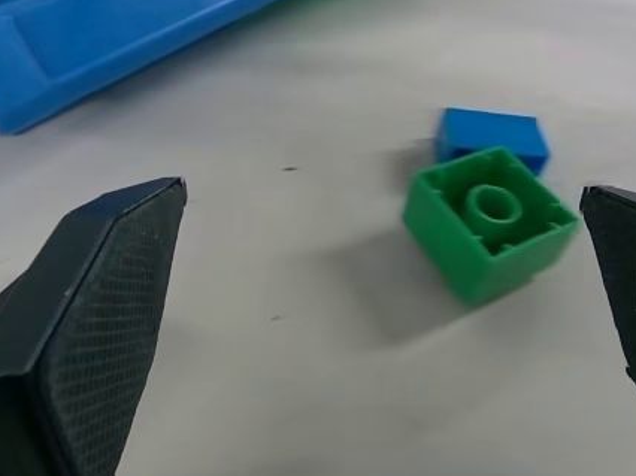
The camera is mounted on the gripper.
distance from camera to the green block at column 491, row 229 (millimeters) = 144
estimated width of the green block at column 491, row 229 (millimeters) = 34
